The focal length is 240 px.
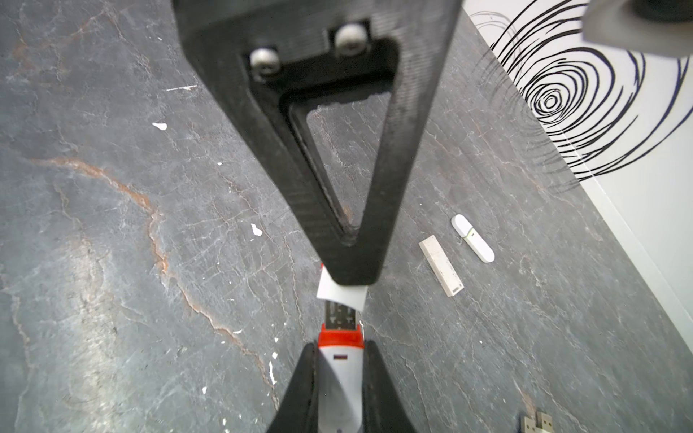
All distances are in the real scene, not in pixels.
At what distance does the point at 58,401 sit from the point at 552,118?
2.274ft

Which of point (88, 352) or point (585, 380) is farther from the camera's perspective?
point (585, 380)

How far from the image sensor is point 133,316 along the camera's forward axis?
0.155 metres

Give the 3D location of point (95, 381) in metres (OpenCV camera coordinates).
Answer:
(-0.141, 0.089, 0.139)

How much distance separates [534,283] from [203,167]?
1.217 ft

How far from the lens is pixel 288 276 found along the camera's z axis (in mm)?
195

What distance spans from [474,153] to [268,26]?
13.82 inches

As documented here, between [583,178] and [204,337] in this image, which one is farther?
[583,178]

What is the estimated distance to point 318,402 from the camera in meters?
0.064

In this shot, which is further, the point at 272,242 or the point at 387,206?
the point at 272,242

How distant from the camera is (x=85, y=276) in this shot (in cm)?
15.4

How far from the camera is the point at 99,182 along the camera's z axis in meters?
0.176

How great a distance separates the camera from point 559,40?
1.400 feet

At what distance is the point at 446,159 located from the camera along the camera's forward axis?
1.027ft

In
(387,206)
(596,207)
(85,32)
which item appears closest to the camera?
(387,206)

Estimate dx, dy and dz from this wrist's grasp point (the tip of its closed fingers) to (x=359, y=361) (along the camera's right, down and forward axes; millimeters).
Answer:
(6, -3, -10)

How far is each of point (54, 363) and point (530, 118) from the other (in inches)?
24.64

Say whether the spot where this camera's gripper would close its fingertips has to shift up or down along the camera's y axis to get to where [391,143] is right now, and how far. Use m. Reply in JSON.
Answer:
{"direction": "up", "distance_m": 0.068}

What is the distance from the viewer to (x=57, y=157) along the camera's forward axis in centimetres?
17.3

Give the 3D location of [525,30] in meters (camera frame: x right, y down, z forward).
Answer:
(0.356, -0.331, 0.462)

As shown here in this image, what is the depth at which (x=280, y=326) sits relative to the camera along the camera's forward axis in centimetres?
18.1

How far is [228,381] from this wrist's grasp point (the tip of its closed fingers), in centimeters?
11.0

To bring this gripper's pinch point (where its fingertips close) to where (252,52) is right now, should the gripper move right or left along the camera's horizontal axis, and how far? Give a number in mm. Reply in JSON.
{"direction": "left", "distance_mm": 21}

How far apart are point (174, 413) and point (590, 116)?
651 mm

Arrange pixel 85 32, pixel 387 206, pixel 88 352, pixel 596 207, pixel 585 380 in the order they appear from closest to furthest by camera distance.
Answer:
1. pixel 387 206
2. pixel 88 352
3. pixel 85 32
4. pixel 585 380
5. pixel 596 207

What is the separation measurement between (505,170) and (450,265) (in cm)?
19.7

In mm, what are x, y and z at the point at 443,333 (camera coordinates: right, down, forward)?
(95, 101, 222)
